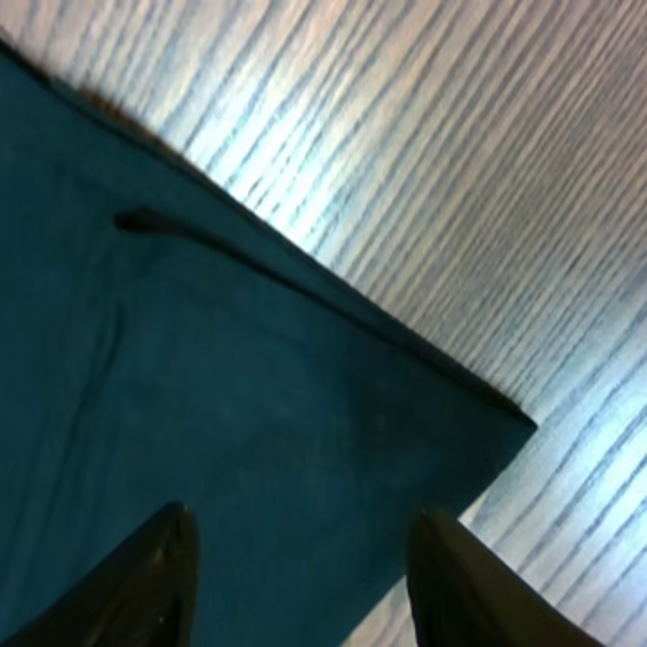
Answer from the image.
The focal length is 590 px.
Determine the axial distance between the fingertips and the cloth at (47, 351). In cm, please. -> Approximately 12.0 cm.
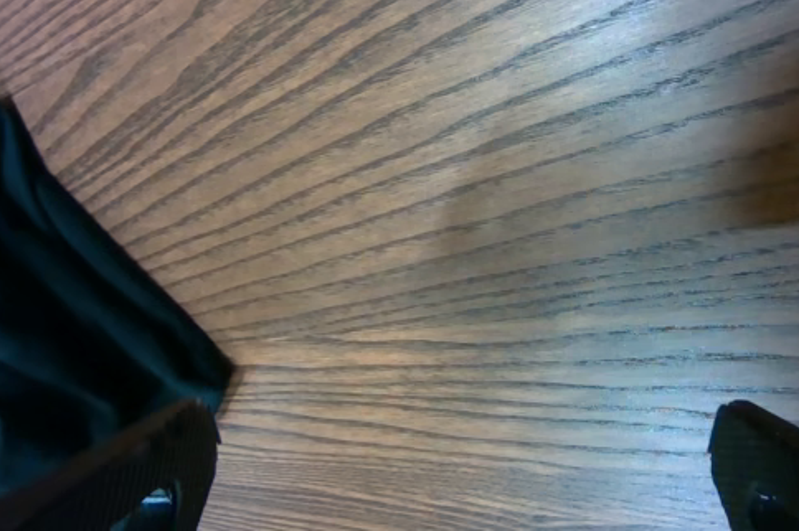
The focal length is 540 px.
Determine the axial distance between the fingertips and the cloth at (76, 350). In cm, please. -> Approximately 12.5 cm.
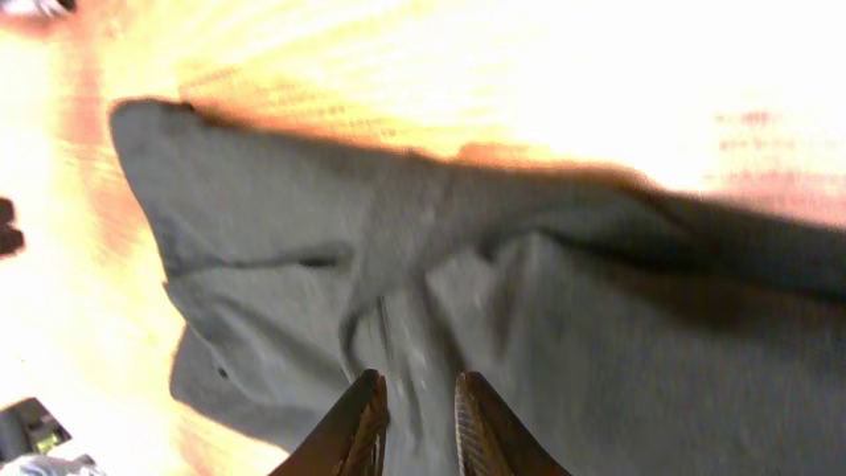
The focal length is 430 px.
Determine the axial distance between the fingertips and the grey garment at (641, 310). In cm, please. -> Approximately 4.0 cm.
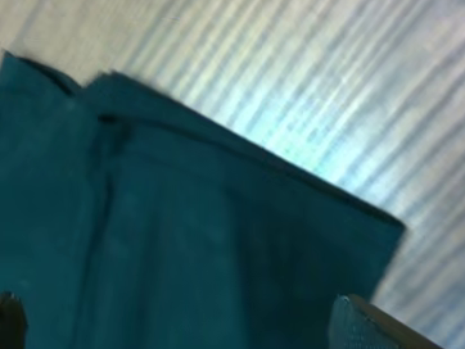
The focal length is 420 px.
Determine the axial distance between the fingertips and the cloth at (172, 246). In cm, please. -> Approximately 10.9 cm.
